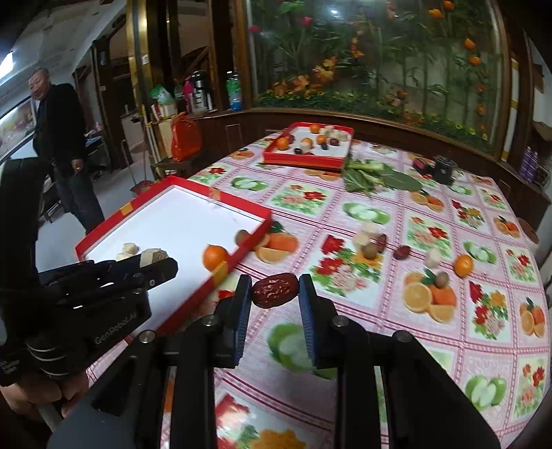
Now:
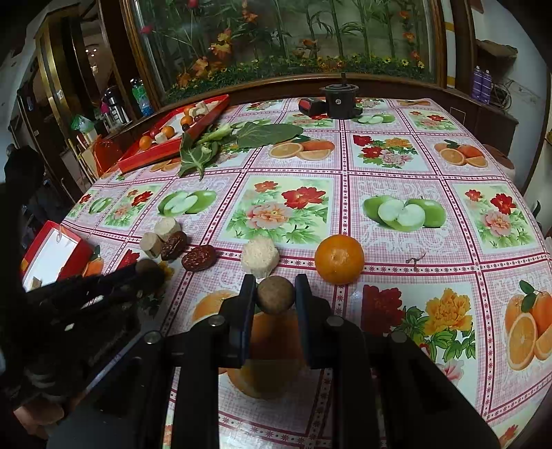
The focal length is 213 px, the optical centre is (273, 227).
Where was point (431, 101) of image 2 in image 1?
[492, 181]
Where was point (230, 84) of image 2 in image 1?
[324, 108]
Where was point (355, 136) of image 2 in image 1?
[452, 201]
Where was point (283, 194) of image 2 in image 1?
[428, 228]
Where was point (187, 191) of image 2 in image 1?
[364, 205]
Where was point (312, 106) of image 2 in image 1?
[424, 167]
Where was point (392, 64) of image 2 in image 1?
[462, 131]
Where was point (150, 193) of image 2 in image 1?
[322, 195]
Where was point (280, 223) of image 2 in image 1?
[432, 244]
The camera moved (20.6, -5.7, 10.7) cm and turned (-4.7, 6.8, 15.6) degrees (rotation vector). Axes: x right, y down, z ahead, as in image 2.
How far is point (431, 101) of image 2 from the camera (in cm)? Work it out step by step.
In image 1: (492, 181)
Lens distortion: too large to triangulate
Estimated depth ≈ 33.2 cm
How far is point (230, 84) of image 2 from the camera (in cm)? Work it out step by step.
In image 1: (324, 108)
Lens distortion: too large to triangulate
Estimated depth ≈ 100.2 cm
